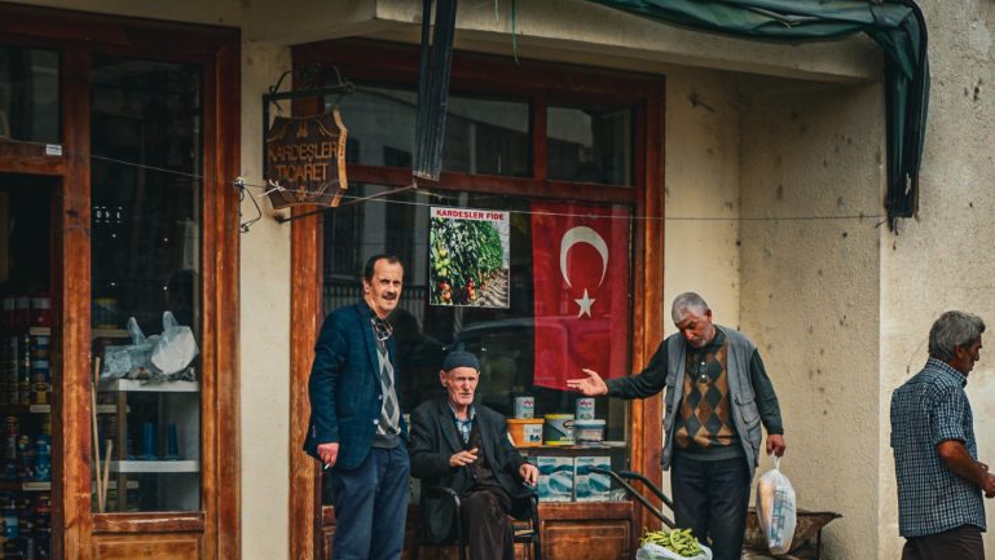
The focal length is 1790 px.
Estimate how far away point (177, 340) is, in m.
9.891
